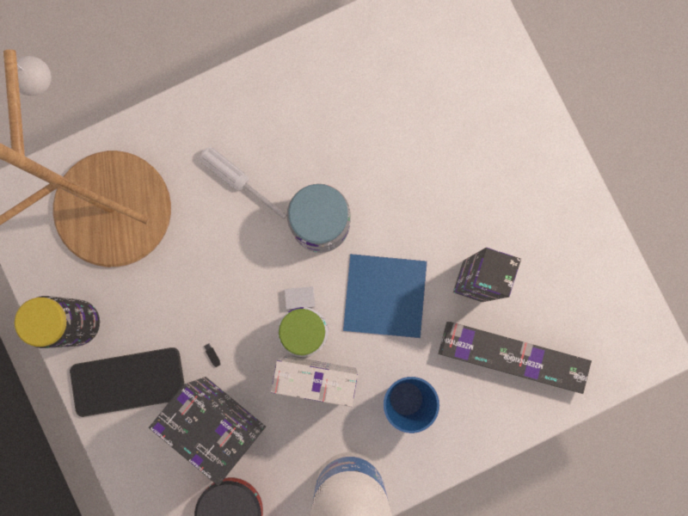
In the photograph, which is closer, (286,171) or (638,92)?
(286,171)

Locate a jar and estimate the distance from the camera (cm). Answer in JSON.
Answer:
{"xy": [319, 218], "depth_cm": 107.2}

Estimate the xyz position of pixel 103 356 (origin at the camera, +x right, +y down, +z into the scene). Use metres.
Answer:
(-0.318, 0.130, 1.168)

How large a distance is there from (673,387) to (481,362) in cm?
85.7

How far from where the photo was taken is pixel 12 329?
182.1 cm

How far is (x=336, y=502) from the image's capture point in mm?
902

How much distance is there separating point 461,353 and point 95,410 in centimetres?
48.1

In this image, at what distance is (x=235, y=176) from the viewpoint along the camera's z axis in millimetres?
1163

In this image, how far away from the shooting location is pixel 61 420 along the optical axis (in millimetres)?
1806

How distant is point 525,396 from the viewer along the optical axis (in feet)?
3.82

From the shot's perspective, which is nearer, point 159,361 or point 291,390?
point 291,390

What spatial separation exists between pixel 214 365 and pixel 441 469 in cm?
32.7

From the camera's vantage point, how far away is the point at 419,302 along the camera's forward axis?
1.17 metres

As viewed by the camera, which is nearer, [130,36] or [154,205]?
[154,205]

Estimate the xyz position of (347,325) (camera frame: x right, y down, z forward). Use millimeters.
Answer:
(5, 89, 1167)

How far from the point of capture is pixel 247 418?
1.11 m

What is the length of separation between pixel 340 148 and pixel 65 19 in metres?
0.97

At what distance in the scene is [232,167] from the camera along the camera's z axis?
3.825 ft
